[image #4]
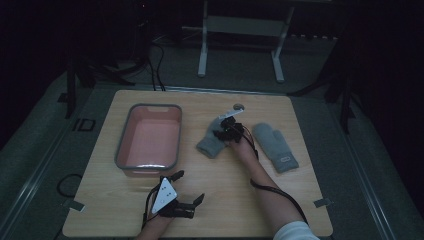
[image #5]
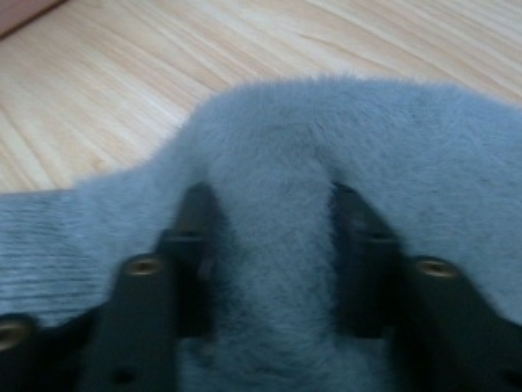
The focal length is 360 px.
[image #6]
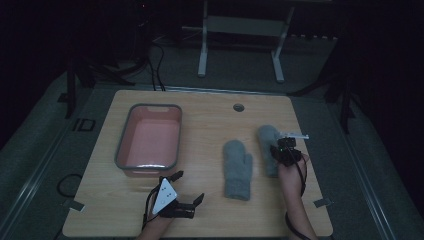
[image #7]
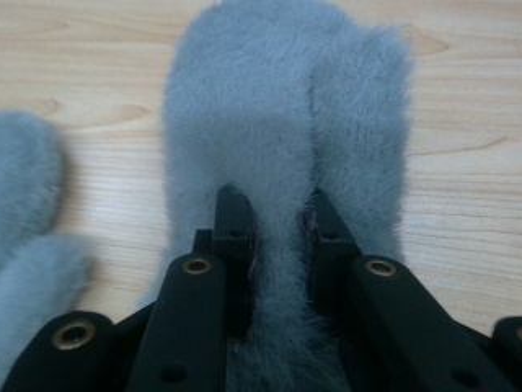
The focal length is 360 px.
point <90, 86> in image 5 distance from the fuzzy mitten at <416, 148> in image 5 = 12.7 cm
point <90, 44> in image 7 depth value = 20.8 cm
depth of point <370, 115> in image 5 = 12.5 cm
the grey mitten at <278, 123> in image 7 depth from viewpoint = 10.0 cm
